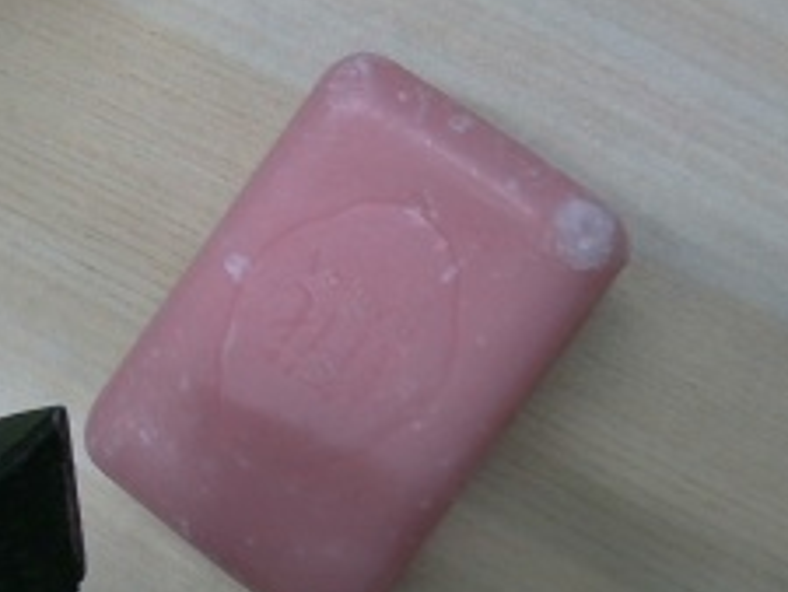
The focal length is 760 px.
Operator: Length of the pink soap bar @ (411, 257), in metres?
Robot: About 0.07 metres
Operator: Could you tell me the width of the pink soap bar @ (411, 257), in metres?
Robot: About 0.05 metres
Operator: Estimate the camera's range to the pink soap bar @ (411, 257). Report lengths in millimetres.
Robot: About 107 millimetres
